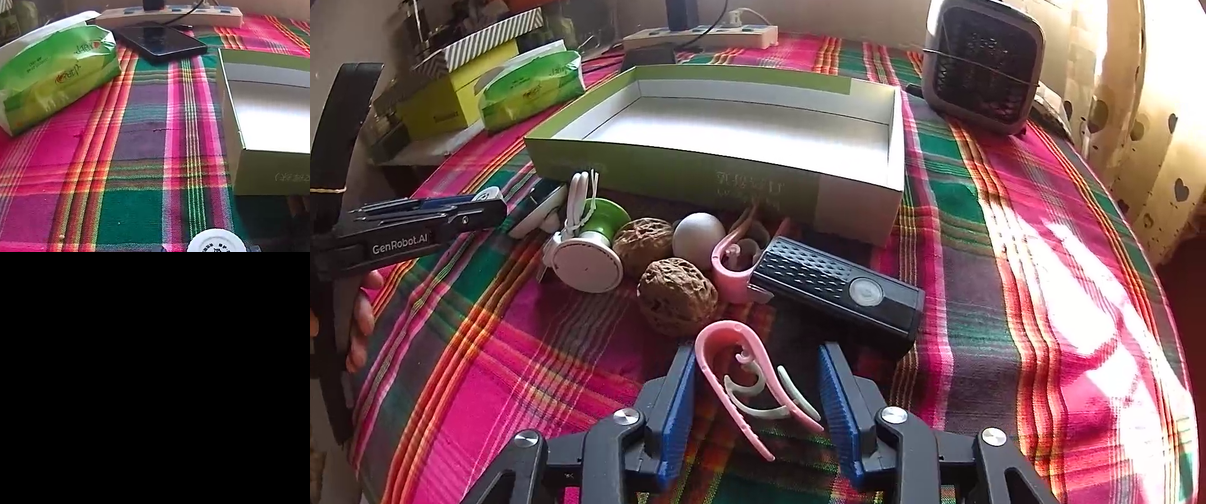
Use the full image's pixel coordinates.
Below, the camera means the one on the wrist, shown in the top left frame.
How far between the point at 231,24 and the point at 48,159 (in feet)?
1.213

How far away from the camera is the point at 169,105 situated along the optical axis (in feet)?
0.749

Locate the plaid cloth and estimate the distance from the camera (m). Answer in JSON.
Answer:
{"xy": [137, 170], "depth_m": 0.169}

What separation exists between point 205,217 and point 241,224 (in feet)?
0.068

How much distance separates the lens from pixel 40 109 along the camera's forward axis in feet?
0.718

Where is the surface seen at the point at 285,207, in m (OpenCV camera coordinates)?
(0.076, 0.046, 0.134)

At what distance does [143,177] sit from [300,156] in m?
0.095

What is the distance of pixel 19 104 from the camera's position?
0.205 m

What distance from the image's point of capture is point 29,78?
220 mm

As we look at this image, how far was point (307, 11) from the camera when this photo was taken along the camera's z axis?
0.529m

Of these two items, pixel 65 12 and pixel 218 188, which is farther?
pixel 65 12

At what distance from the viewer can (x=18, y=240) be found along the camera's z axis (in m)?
0.134

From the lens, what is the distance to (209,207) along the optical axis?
0.459ft

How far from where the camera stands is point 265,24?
1.506ft

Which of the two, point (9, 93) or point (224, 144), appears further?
point (9, 93)

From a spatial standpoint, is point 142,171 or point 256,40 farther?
point 256,40

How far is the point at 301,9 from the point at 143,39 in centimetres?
44.1

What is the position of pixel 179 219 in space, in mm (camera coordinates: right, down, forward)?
(13, 51, 136)
